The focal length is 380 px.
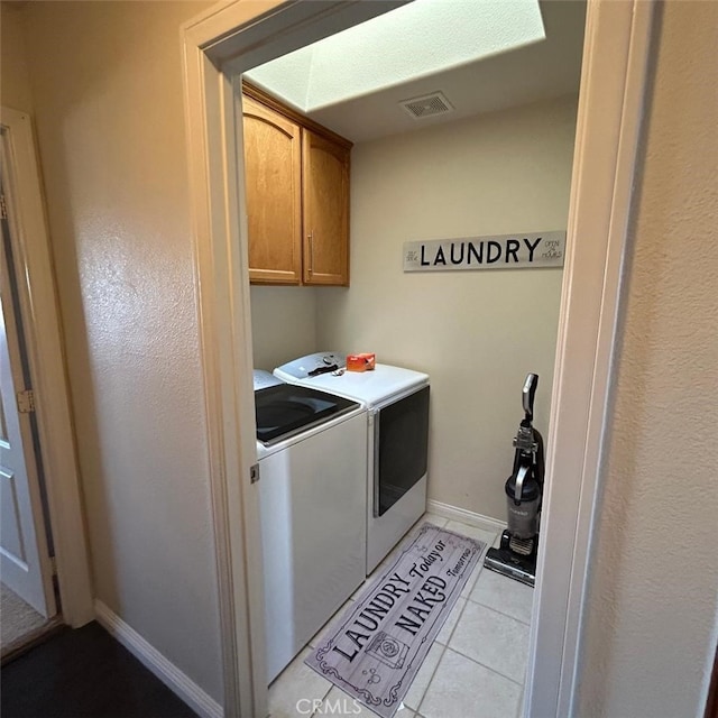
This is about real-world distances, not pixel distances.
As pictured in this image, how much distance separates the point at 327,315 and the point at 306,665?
1.89 m

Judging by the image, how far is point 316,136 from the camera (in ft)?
6.79

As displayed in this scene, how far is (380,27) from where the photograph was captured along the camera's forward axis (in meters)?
1.61

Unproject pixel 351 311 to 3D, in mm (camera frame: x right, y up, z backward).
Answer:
(-48, 316, -2549)

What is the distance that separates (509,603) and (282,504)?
4.15 ft

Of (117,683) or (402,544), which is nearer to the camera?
(117,683)

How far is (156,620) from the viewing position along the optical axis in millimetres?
1442

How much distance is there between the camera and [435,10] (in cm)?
148

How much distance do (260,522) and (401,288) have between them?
1.57 m

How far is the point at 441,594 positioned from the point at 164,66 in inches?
89.7

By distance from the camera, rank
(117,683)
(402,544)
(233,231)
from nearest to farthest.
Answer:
(233,231) → (117,683) → (402,544)

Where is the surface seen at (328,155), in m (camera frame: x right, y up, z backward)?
(-0.17, 1.15, -2.17)

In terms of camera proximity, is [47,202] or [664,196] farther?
[47,202]

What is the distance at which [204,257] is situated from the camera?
38.8 inches

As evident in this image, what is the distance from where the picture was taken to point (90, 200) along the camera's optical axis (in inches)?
49.4

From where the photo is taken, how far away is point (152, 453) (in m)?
1.29

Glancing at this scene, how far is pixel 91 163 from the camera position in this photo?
4.01 feet

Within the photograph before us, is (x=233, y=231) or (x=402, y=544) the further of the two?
(x=402, y=544)

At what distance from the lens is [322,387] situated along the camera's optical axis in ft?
6.32

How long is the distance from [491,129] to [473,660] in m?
2.44

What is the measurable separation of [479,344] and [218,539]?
1652 millimetres

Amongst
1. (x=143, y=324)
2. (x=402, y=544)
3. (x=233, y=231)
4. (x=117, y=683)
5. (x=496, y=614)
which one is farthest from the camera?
(x=402, y=544)

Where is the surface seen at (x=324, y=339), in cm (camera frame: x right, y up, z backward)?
(-24, 14, -270)
